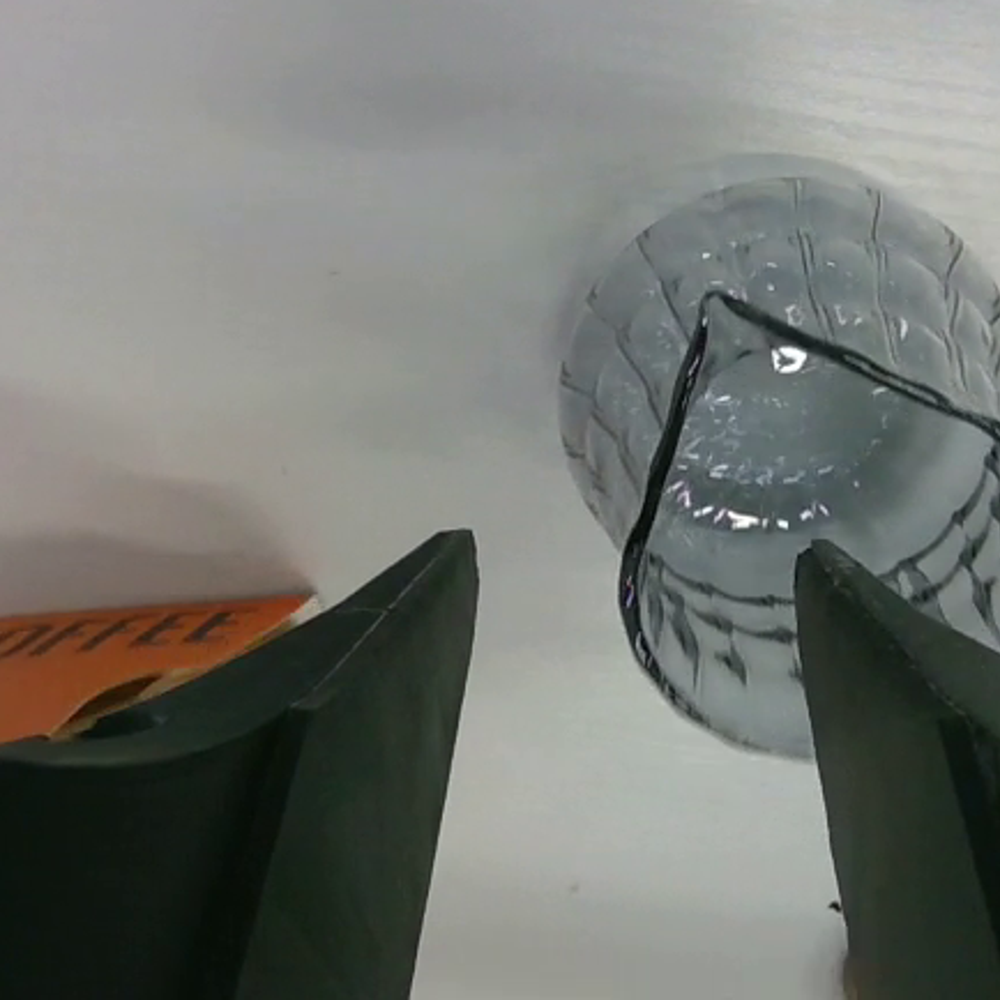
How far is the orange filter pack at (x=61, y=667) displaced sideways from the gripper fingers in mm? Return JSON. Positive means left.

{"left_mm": 149}

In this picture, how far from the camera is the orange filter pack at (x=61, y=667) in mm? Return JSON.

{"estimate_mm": 233}

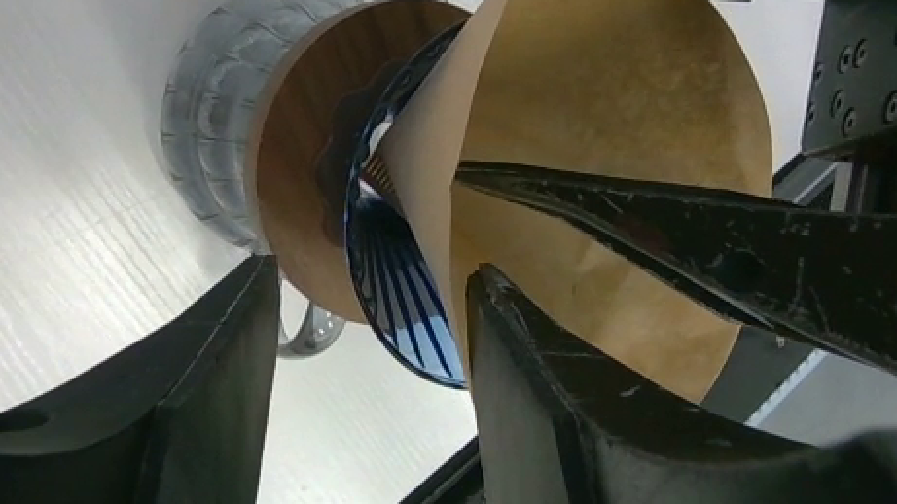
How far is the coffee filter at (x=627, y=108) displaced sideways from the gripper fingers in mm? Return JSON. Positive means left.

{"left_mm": -58}

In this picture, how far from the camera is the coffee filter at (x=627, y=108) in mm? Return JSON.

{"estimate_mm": 171}

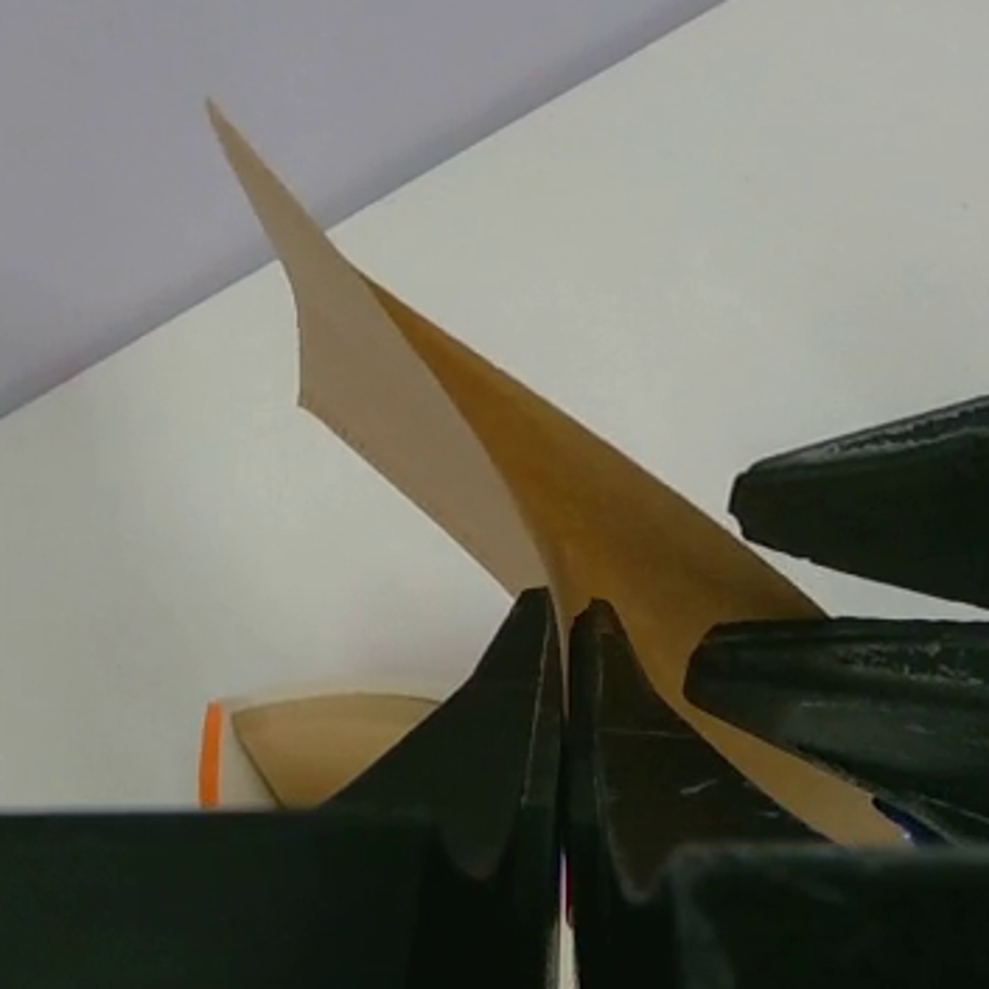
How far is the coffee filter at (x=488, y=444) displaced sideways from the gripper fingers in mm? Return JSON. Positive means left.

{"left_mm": 10}

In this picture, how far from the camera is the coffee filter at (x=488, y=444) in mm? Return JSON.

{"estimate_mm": 137}

